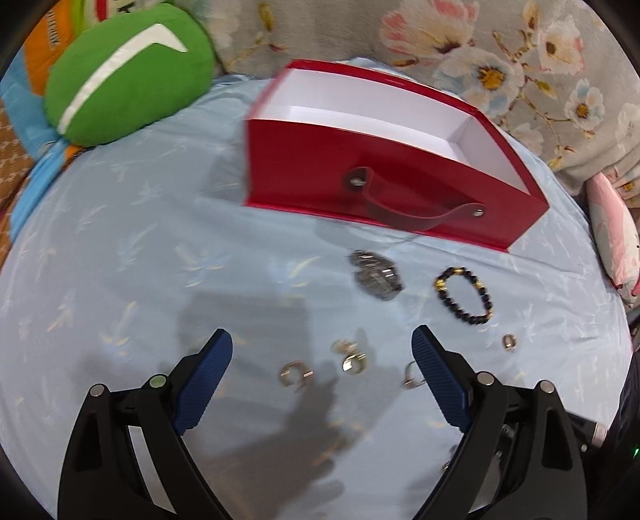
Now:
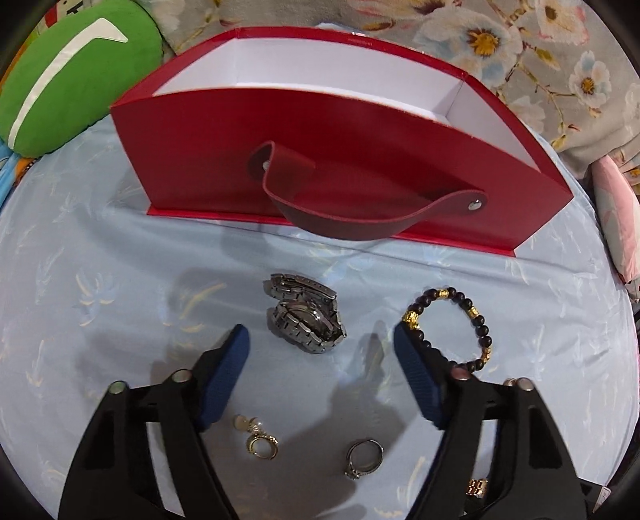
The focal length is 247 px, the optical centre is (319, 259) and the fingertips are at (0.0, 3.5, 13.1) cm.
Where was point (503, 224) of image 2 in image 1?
[498, 228]
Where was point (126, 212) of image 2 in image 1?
[222, 201]
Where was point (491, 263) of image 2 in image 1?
[491, 255]
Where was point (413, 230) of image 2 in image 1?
[435, 229]
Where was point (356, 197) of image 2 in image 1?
[405, 205]
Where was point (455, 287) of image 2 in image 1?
[465, 267]
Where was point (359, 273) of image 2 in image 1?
[406, 254]
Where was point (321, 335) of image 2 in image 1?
[390, 286]
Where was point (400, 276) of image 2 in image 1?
[431, 258]
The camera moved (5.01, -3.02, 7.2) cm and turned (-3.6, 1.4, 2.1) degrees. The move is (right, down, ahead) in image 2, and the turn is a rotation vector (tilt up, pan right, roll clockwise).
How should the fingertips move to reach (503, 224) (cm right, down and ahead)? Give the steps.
Same point in image 1: (498, 228)
Lens distortion: too large to triangulate
Depth by eye ≈ 15.4 cm
Right of the camera ≈ 14.5 cm
Down from the camera ≈ -2.8 cm
Offset = (right, down, depth) - fingertips = (14.5, -2.8, 15.4) - (0.0, 3.5, 13.1) = (14.5, -6.3, 2.3) cm
Between the fingers? no
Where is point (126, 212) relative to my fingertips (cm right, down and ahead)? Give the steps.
Same point in image 1: (222, 201)
Lens distortion: too large to triangulate
Depth by eye ≈ 14.9 cm
Right of the camera ≈ -15.4 cm
Down from the camera ≈ -3.8 cm
Offset = (right, down, depth) - fingertips = (-15.4, -3.8, 14.9) - (0.0, 3.5, 13.1) = (-15.4, -7.3, 1.8) cm
Between the fingers? no
